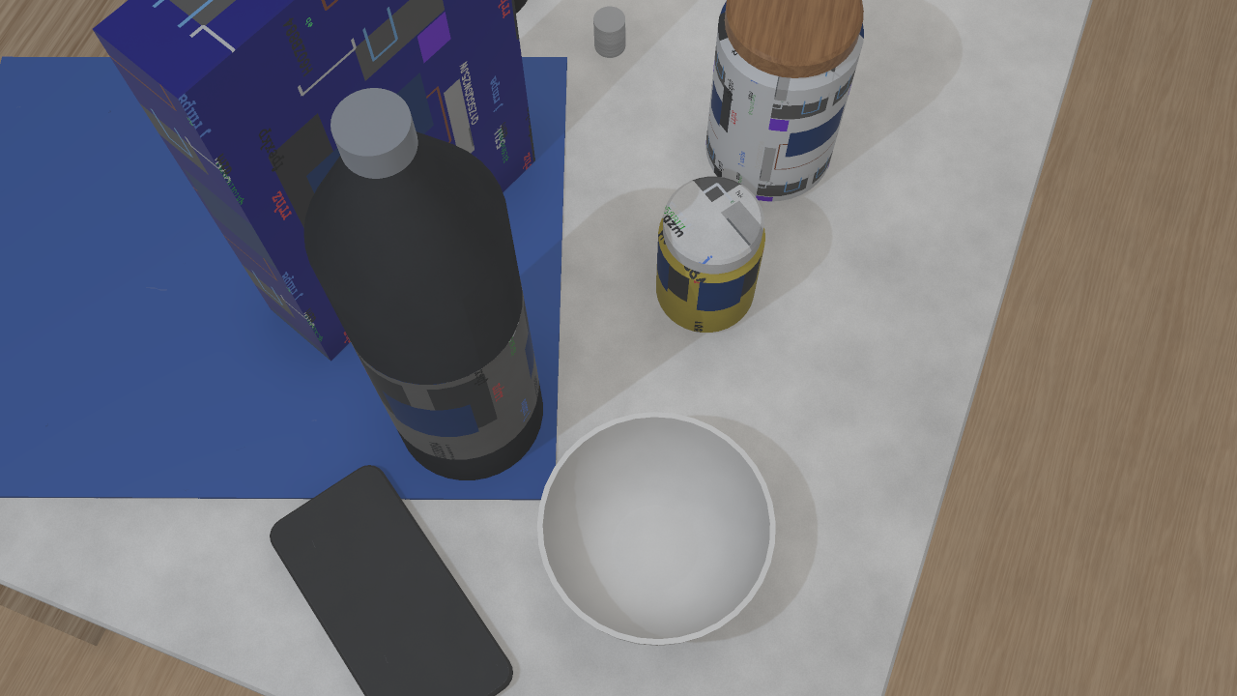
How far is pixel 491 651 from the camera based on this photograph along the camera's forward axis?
681 millimetres

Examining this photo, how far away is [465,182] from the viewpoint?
19.98 inches

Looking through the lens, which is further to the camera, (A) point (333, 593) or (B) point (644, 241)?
(B) point (644, 241)

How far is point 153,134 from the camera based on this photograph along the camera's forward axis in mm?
825

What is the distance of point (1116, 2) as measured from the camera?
2003mm

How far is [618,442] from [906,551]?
17.8cm

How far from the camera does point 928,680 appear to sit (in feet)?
5.205

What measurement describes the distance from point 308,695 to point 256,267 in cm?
23.9

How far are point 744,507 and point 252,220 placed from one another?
1.004 ft

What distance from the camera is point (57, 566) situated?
2.339 ft

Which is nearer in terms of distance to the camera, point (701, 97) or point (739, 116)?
point (739, 116)

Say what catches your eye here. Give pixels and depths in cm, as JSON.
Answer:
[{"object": "box", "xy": [282, 94], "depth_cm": 55.5}, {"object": "bottle", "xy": [427, 288], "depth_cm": 50.8}]

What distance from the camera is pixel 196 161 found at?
0.576 m

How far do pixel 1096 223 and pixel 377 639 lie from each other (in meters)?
1.478

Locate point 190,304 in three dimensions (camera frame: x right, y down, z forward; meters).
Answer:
(-0.269, -0.028, 0.775)

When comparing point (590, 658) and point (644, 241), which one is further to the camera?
point (644, 241)

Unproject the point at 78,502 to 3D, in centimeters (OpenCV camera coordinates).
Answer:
(-31.8, 9.1, 72.8)

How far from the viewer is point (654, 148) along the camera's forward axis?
32.28 inches
